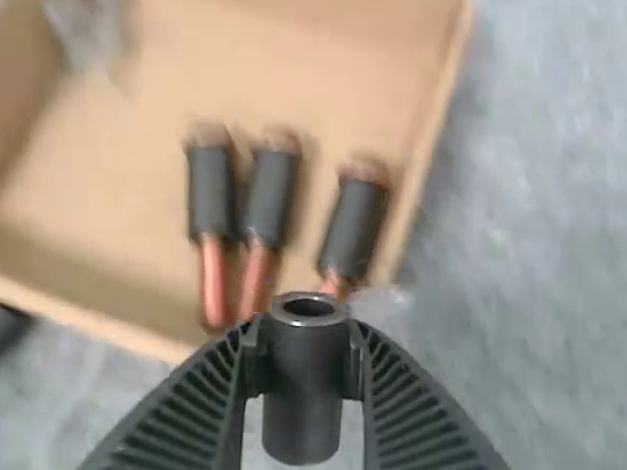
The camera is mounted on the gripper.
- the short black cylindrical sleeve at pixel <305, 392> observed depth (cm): 11.5
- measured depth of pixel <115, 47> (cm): 24.8
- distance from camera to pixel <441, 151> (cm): 21.6
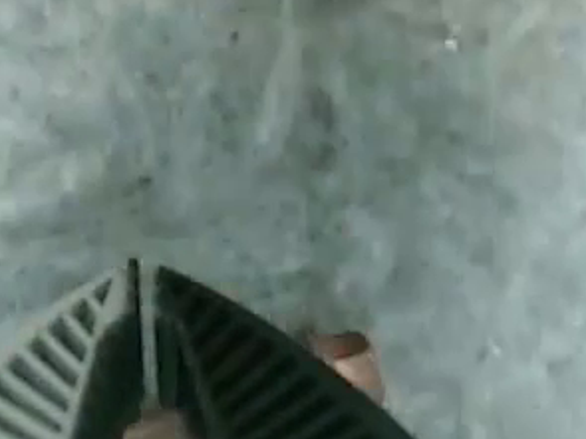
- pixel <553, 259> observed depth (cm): 17.2
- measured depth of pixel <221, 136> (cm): 15.8
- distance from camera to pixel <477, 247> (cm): 16.9
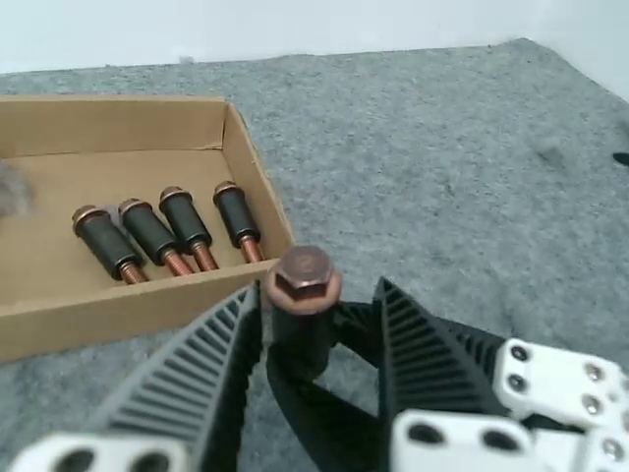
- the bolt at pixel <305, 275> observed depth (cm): 12.0
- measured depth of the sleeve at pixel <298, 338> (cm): 13.0
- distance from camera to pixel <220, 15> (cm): 39.8
